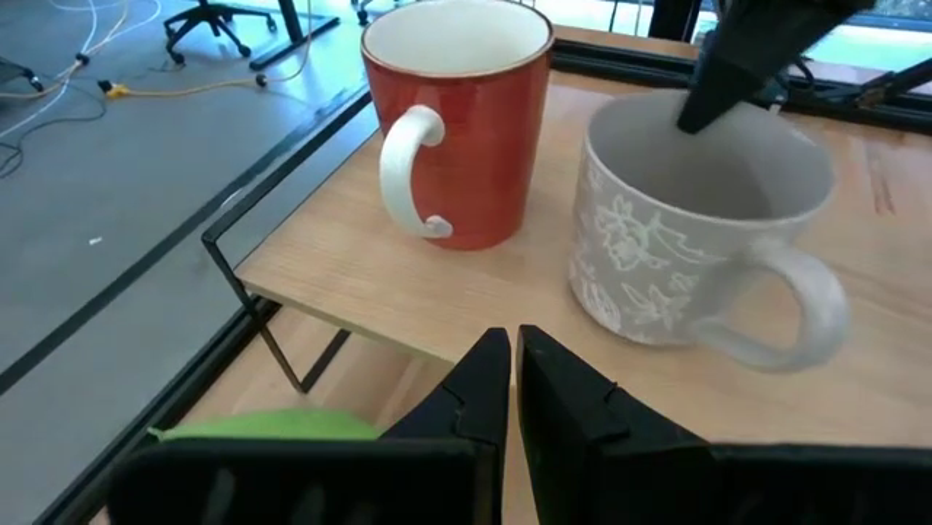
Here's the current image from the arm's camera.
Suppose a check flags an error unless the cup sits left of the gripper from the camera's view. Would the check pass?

no

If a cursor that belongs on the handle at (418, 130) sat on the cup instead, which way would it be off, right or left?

right

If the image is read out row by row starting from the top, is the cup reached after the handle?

yes

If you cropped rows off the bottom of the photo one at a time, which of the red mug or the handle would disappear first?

the handle

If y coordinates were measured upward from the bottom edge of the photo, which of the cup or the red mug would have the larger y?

the red mug

